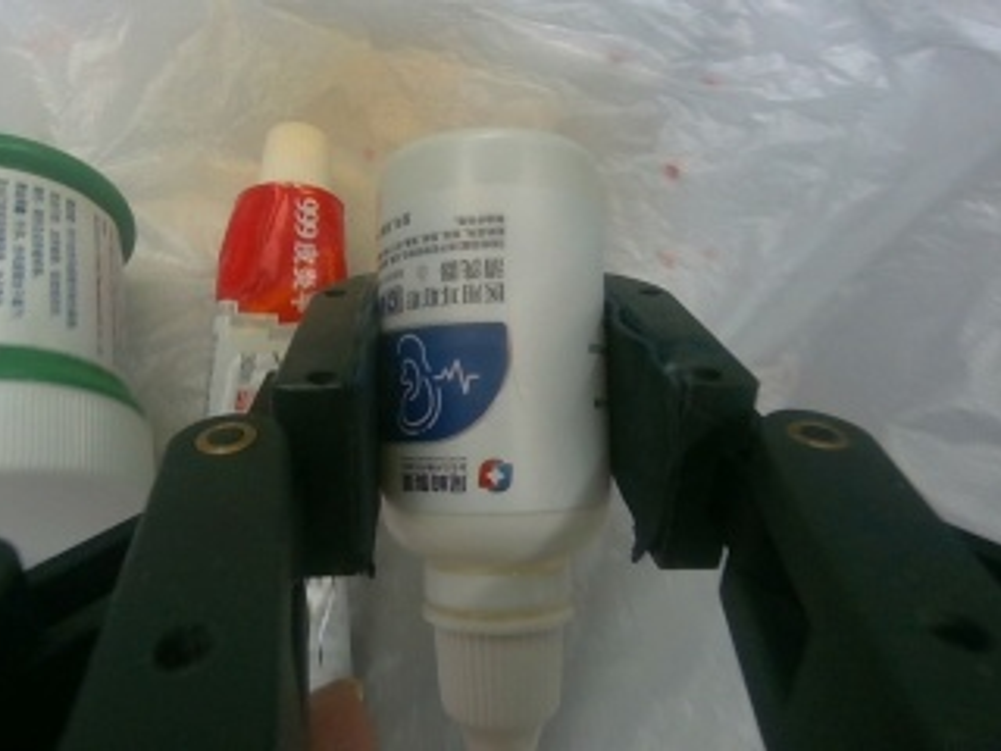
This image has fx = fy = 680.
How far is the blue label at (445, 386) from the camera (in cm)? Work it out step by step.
Real size ≈ 1.4 cm
Opposite edges: (445, 326), (445, 436)
Size in pixels = 436 - 326 = 110 px
Depth = focal length · real size / size in pixels = 680 · 1.4 / 110 = 8.7 cm
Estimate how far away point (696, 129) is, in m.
0.168
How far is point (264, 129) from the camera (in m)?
0.148
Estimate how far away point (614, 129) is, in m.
0.164
